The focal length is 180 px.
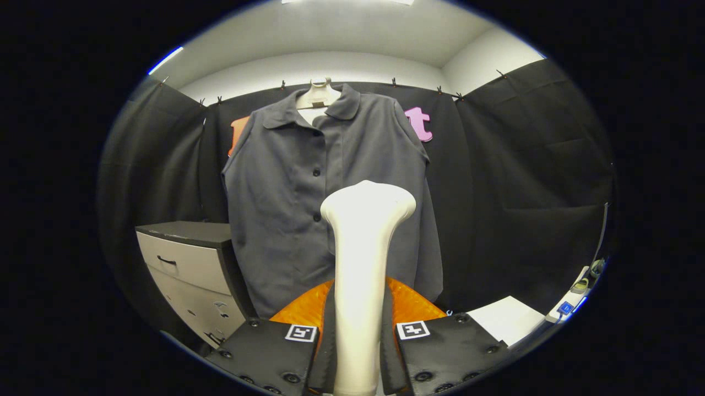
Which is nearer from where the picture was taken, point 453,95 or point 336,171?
point 336,171

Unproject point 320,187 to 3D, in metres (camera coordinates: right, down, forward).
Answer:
(-0.068, -0.038, 0.334)

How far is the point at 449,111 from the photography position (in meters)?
0.987

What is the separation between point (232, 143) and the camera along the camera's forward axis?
0.904 meters

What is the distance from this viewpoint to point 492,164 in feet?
2.862

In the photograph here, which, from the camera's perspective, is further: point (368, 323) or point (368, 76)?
point (368, 76)

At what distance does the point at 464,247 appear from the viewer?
98.7 centimetres

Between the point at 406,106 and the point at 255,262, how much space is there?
48.02 inches

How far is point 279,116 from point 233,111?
1.027 meters

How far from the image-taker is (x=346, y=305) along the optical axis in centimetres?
9.4

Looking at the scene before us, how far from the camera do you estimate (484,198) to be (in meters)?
0.934

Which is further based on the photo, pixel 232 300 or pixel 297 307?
pixel 232 300

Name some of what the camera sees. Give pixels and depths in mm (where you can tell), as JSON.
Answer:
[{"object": "white tabletop", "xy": [510, 319]}, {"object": "white ceiling", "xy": [352, 38]}, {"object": "black cloth wall", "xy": [529, 181]}, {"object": "dark grey buttoned shirt", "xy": [286, 208], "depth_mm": 336}, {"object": "power strip", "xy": [570, 302]}, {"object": "pale hanger", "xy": [318, 95]}]

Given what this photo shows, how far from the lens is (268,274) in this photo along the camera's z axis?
0.313 metres

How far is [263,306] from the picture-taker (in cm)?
29.7

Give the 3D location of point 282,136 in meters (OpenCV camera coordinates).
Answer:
(-0.162, -0.172, 0.345)

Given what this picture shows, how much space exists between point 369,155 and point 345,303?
0.316 metres

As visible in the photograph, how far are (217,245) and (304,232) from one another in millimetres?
220
